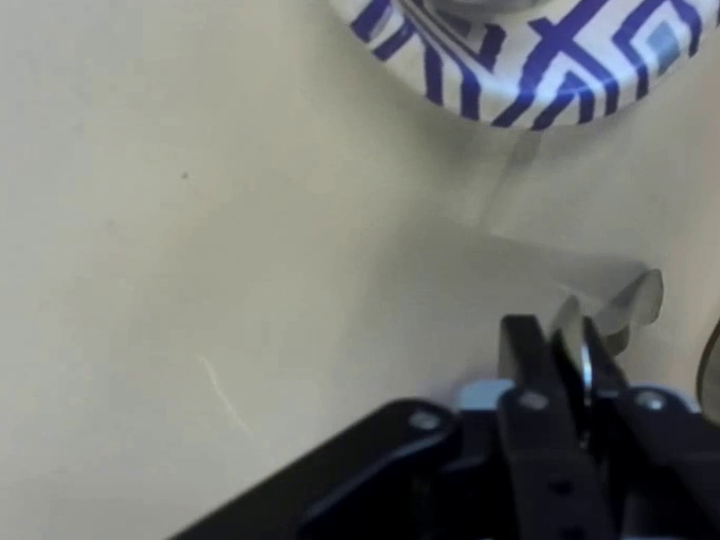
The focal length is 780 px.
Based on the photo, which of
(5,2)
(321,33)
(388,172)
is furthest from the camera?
(388,172)

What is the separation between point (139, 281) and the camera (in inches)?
7.98

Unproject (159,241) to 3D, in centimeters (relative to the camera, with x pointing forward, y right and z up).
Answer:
(20.1, -5.1, 0.7)

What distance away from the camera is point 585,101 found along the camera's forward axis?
199 millimetres

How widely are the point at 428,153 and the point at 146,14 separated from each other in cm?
8.5

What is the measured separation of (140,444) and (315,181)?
0.088m

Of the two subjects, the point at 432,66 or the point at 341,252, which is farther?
the point at 341,252

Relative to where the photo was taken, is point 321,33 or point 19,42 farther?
point 321,33

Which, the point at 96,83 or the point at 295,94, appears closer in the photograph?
the point at 96,83

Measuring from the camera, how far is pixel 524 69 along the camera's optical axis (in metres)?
0.200

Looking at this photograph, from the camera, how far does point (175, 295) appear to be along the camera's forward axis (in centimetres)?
20.8

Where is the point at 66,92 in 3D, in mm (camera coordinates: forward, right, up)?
(181, -66, 40)

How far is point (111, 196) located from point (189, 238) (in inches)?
0.87

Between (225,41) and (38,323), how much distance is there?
83 millimetres

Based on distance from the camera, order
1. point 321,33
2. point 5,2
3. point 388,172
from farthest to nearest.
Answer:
point 388,172 > point 321,33 > point 5,2

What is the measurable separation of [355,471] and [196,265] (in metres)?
0.115

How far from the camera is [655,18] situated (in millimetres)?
211

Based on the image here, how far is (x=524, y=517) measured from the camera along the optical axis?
90 mm

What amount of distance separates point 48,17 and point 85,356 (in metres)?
0.082

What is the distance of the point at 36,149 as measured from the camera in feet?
0.598

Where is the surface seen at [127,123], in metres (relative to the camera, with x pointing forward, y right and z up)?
(0.189, -0.055, 0.035)

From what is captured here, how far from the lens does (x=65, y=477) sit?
0.697 feet

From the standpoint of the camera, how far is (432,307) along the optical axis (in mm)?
247
